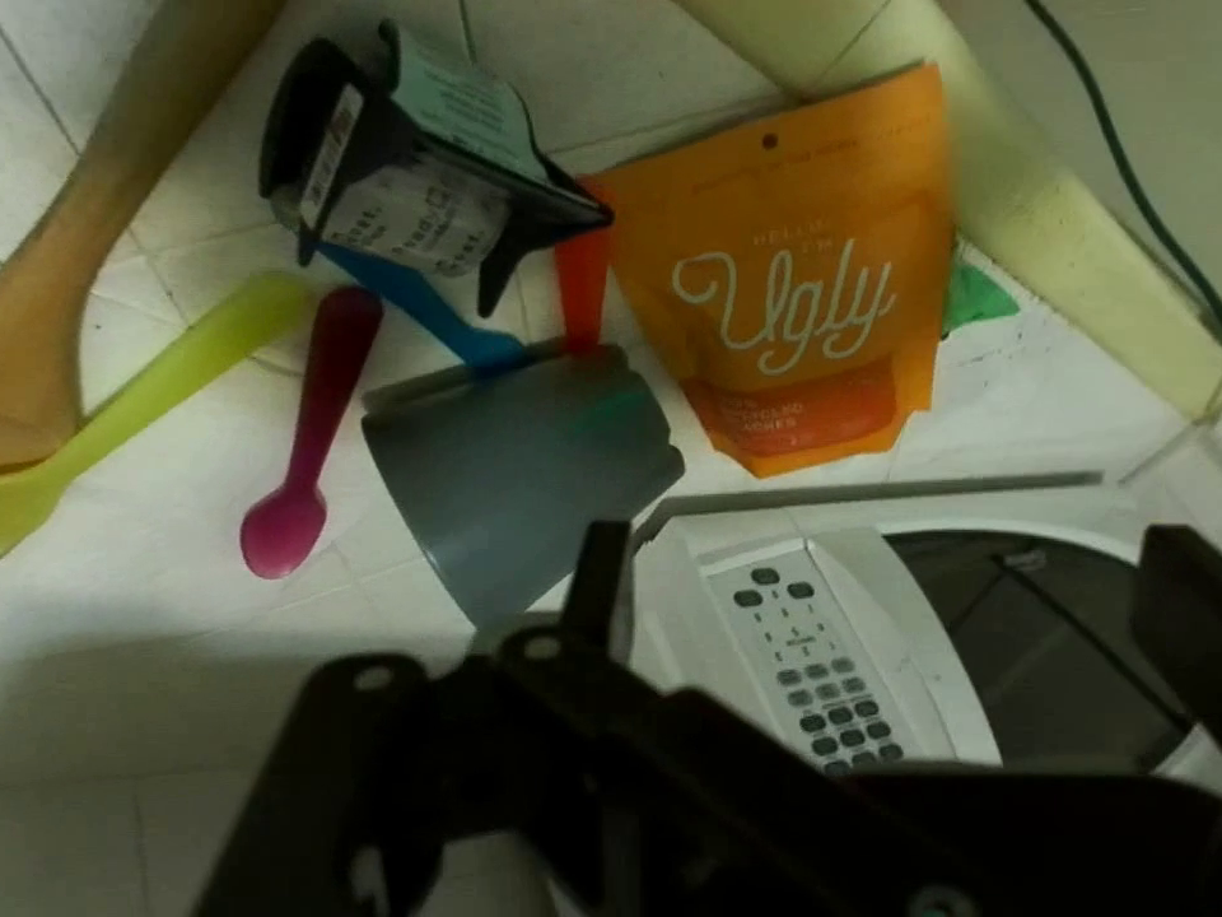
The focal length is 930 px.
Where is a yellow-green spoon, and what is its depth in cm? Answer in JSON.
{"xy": [111, 438], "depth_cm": 30.3}
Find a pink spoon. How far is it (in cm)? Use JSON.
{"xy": [309, 438], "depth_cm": 35.0}
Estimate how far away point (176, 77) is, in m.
0.23
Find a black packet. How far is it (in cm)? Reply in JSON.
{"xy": [418, 190], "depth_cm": 24.4}
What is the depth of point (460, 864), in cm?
60.4
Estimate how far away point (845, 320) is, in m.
0.38
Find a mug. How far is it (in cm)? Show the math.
Pixel: (513, 478)
Edges: (406, 524), (654, 392)
Span in pixels = √((654 − 406)² + (524 − 392)²) = 281 px
Physical span ≈ 9.9 cm
Distance = focal length × physical span / span in pixels = 930 × 9.9 / 281 = 32.8 cm
